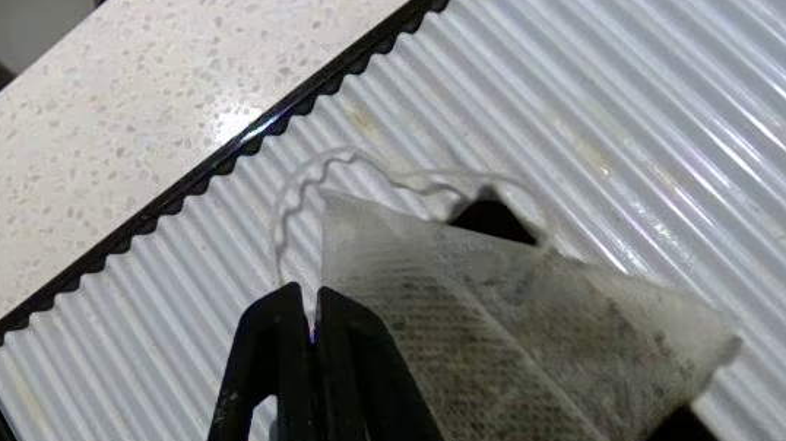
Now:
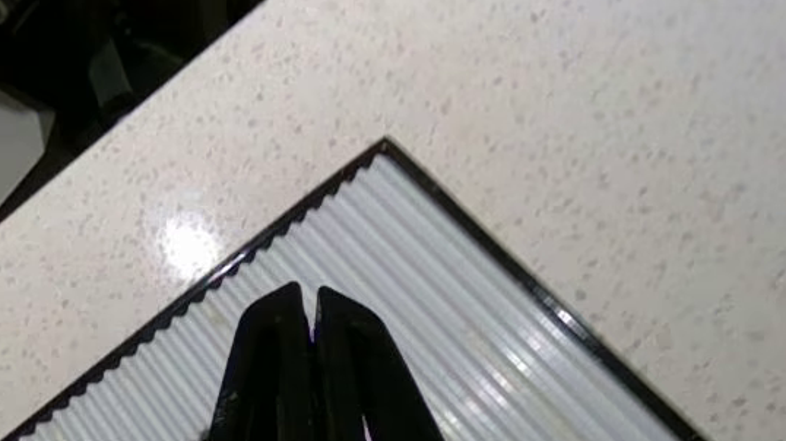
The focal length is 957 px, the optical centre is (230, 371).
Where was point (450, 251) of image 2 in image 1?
[746, 10]
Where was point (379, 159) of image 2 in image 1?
out of view
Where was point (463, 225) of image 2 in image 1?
out of view
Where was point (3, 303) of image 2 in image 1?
[45, 151]
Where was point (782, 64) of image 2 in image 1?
out of view
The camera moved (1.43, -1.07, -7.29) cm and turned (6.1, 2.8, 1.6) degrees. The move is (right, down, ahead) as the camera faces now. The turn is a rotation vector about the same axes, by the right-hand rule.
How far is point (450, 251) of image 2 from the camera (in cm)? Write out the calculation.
In image 1: (746, 10)
Lens distortion: small
Without the rotation = (746, 10) rotated by (-6.1, -2.8, -1.6) degrees = (663, 117)
Parallax in x = 663 - 450 = 213 px
Pixels from centre = 663 - 230 = 433 px
Depth = (focal length × move right - pixels from centre × move ahead) / parallax = (957 × 1.43 - 433 × (-7.29)) / 213 = (1368.51 - (-3156.57)) / 213 = 4525.08 / 213 = 21.2 cm
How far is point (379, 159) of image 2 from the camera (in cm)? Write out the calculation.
In image 1: out of view, so can't triangulate
Depth ≈ 22.3 cm
